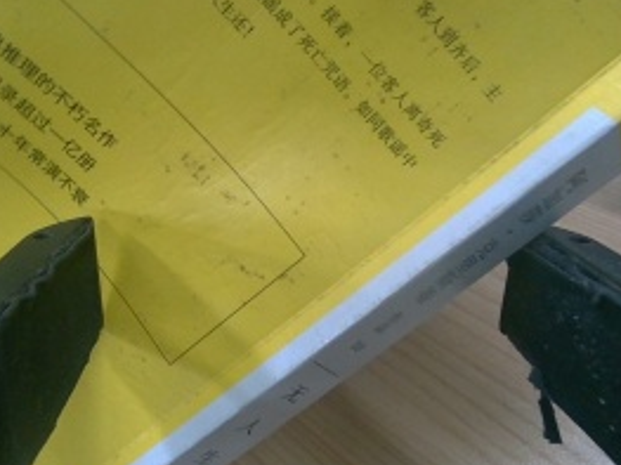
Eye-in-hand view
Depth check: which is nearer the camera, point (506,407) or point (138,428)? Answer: Point (138,428) is the nearer one.
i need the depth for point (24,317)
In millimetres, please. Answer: 60 millimeters.
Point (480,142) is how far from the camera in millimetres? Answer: Looks like 86 millimeters.
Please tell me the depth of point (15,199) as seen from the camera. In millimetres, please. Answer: 87 millimeters from the camera.
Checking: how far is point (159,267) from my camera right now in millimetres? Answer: Approximately 91 millimeters.
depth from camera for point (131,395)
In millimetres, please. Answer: Roughly 91 millimeters.
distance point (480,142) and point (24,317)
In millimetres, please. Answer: Best guess: 72 millimeters.
